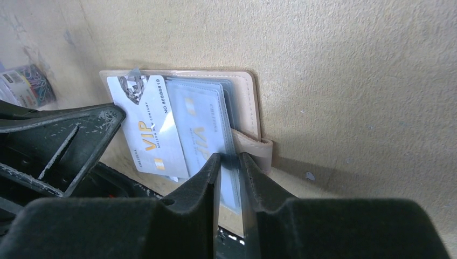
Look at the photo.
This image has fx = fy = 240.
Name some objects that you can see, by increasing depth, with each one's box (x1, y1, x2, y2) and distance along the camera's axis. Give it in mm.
beige leather wallet: [100, 70, 273, 173], 134 mm
white VIP card: [167, 80, 240, 213], 144 mm
white VIP card: [107, 70, 189, 179], 182 mm
clear plastic container: [0, 65, 56, 108], 301 mm

